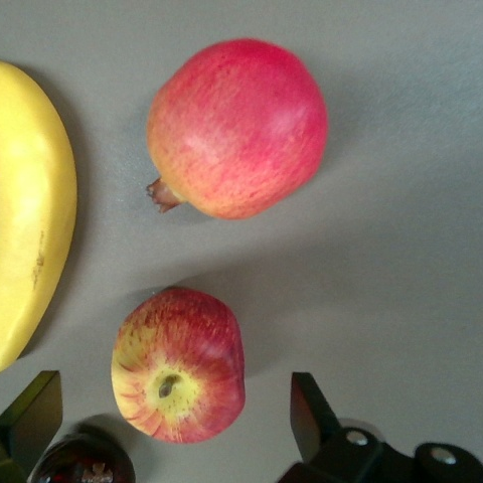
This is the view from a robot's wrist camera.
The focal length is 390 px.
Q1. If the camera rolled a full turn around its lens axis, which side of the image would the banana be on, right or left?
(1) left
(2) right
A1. (1)

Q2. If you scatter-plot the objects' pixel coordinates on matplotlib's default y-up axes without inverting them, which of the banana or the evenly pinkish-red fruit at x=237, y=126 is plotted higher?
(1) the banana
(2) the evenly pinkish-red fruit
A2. (1)

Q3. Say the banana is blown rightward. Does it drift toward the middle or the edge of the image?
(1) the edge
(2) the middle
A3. (2)

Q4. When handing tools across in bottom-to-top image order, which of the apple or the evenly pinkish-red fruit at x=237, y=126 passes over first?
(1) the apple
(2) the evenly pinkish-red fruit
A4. (1)

